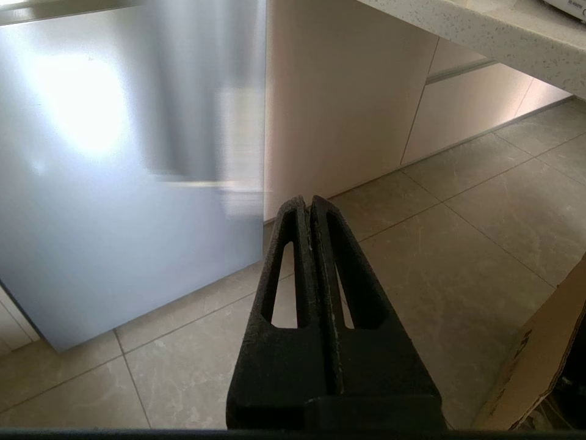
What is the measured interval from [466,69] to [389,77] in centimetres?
36.5

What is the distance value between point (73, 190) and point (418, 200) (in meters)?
1.167

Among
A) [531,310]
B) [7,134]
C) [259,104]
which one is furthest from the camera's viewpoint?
[531,310]

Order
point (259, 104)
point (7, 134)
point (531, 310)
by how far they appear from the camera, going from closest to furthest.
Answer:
1. point (7, 134)
2. point (259, 104)
3. point (531, 310)

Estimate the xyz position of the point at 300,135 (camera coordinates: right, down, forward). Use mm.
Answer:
(17, -234, 1111)

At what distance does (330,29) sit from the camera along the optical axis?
94.4cm

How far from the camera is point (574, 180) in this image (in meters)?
1.638

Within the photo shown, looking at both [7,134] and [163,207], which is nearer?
[7,134]

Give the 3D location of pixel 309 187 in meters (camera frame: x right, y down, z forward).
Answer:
(0.049, -0.107, 1.286)

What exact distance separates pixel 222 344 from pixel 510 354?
0.751 m

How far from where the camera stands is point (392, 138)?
136.2 centimetres

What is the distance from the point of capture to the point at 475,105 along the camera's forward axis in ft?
5.038

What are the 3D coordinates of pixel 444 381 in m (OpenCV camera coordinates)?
(0.380, 0.407, 1.027)

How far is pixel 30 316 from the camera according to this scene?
861mm

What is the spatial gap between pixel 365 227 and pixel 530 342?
59.7 cm

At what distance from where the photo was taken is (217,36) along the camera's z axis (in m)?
0.713

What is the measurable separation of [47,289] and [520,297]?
4.168 feet

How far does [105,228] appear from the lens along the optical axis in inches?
32.51

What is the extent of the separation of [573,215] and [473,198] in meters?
0.349

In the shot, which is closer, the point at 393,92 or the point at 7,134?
the point at 7,134

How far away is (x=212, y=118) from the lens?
0.811m

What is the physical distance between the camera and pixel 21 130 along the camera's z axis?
2.029 ft

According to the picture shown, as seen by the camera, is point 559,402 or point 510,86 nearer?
point 559,402
